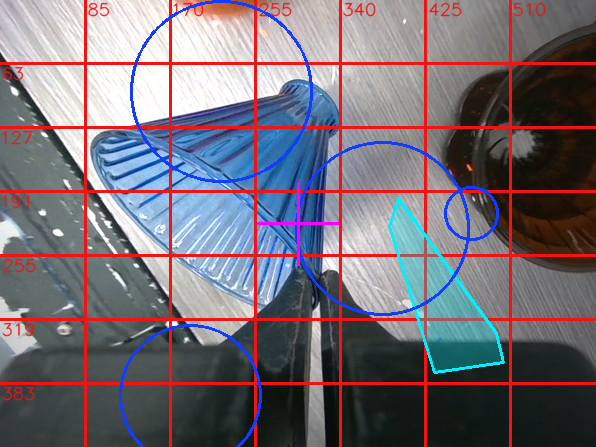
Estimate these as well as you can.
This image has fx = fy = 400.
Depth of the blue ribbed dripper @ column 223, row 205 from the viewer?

It's roughly 18.0 centimetres from the lens.

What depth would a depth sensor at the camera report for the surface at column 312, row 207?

Estimated at 13.8 centimetres.

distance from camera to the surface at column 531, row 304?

It's about 26.7 centimetres away.

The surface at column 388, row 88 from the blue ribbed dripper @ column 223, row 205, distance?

About 13.2 centimetres, straight-line.

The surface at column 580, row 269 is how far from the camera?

Estimated at 17.7 centimetres.

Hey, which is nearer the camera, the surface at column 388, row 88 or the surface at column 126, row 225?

The surface at column 388, row 88 is nearer.

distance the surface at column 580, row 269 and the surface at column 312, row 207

They're about 13.4 centimetres apart.

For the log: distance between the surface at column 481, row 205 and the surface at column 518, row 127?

Approximately 10.0 centimetres.

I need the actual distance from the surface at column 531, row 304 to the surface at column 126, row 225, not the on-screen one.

They're about 28.6 centimetres apart.

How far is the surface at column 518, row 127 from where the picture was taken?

Close to 23.9 centimetres.

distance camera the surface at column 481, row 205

The camera is 17.3 centimetres from the surface at column 481, row 205.

